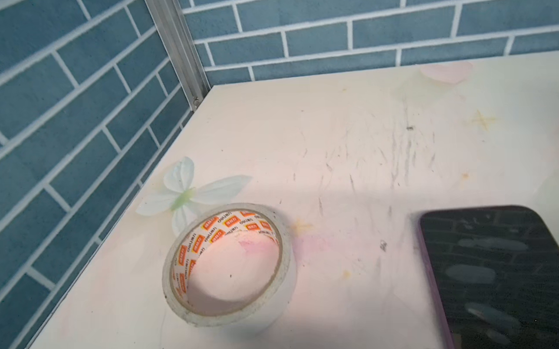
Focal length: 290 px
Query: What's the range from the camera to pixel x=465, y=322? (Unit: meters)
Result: 0.156
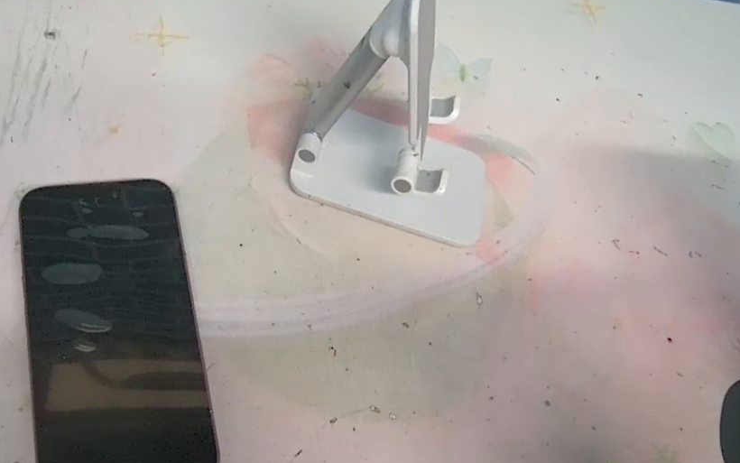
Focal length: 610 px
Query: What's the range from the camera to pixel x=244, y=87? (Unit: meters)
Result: 0.377
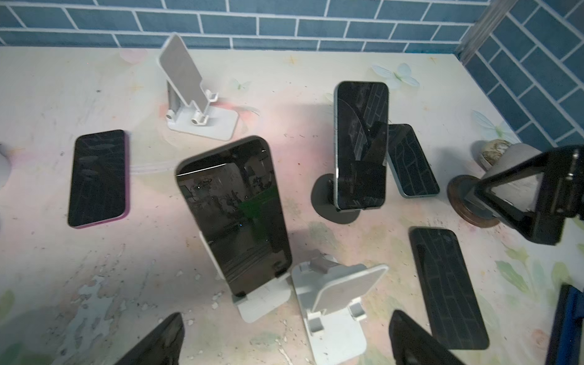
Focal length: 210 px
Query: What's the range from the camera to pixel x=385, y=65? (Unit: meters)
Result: 0.548
